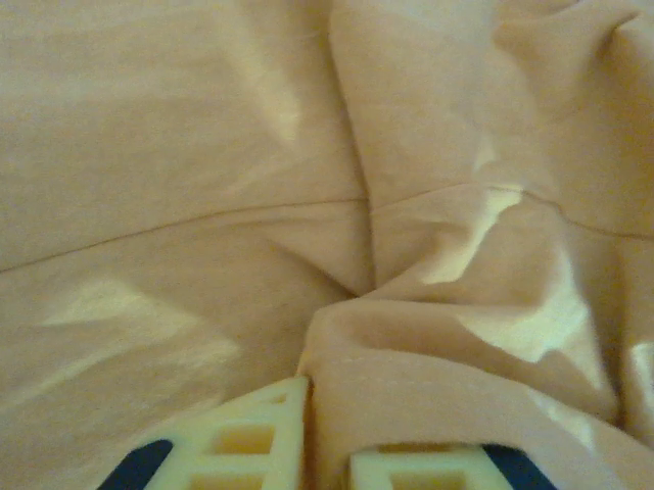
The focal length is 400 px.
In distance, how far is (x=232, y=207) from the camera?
116mm

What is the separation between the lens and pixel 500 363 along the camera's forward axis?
0.354 feet

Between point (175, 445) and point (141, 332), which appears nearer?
point (175, 445)

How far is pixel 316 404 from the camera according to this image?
7.7 centimetres

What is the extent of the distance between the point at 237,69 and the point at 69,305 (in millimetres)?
76

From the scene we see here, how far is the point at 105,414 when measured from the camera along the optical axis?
0.301 feet

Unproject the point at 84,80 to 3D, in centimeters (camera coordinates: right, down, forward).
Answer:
(-5.8, -4.1, 9.8)

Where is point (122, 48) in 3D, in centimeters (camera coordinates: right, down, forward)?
(-5.1, -5.1, 10.2)

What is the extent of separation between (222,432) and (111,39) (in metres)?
0.098

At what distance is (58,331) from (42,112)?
2.03 inches

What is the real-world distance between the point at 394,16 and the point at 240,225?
0.264 feet

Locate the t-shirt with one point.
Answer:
[429,399]

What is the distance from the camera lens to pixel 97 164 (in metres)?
0.099

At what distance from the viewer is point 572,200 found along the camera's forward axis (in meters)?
0.161

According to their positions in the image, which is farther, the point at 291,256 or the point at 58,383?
the point at 291,256

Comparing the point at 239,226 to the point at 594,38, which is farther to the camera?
the point at 594,38

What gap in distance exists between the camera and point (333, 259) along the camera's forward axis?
0.126 m

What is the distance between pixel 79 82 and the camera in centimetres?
9.7
